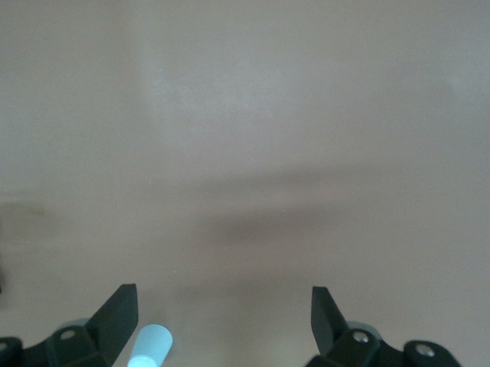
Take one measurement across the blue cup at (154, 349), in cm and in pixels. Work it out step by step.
Real span: about 7.0 cm
Opposite edges: (135, 342), (167, 354)
Span in the image = sqrt((167 - 135)^2 + (354 - 342)^2) = 34 px
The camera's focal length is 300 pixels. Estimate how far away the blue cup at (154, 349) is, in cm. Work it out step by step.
Depth = focal length * real span / span in the image = 300 * 7.0 / 34 = 61.8 cm
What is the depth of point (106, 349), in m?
0.115
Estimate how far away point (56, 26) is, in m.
0.524
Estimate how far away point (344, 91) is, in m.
0.545
